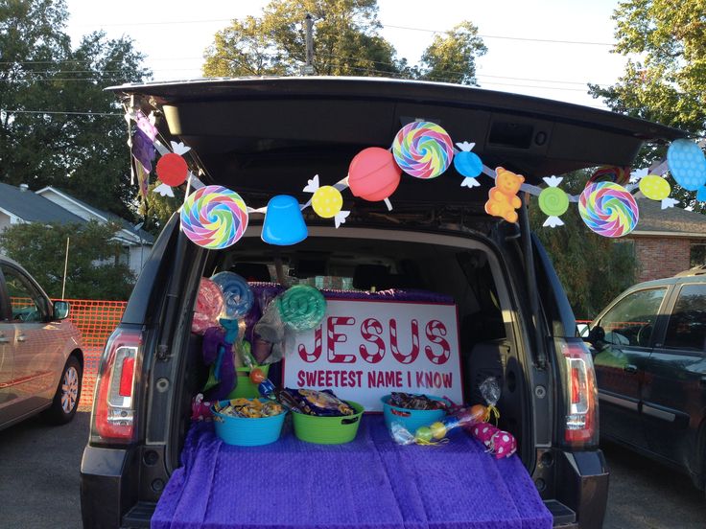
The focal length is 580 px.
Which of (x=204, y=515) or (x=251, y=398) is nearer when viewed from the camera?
(x=204, y=515)

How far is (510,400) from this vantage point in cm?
284

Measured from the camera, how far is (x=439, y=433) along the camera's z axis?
2.77 metres

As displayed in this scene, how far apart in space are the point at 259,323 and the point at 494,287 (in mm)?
1330

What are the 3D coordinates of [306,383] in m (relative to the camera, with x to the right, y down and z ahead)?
(-0.26, 0.66, 3.23)

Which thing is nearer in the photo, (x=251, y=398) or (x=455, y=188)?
(x=455, y=188)

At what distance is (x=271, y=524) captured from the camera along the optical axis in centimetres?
216

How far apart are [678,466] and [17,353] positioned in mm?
5424

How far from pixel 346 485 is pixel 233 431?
0.58 meters

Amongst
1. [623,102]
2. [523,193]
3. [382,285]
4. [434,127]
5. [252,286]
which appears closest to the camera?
[434,127]

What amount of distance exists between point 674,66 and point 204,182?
839 inches

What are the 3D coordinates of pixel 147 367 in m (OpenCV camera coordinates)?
(-0.84, 0.42, 2.37)

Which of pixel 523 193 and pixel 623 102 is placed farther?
pixel 623 102

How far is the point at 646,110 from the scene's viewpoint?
19844 mm

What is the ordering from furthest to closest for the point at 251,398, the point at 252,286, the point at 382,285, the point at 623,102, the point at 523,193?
the point at 623,102 > the point at 382,285 > the point at 252,286 > the point at 251,398 > the point at 523,193

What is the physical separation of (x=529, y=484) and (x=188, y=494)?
1.40 metres

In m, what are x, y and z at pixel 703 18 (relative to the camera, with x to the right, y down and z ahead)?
(10.28, -7.21, 17.11)

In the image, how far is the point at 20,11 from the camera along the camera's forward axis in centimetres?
3538

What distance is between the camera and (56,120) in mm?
35219

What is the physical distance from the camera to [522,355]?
269cm

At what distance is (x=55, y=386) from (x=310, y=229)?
442cm

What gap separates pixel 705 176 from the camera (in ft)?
7.39

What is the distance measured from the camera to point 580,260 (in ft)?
48.8
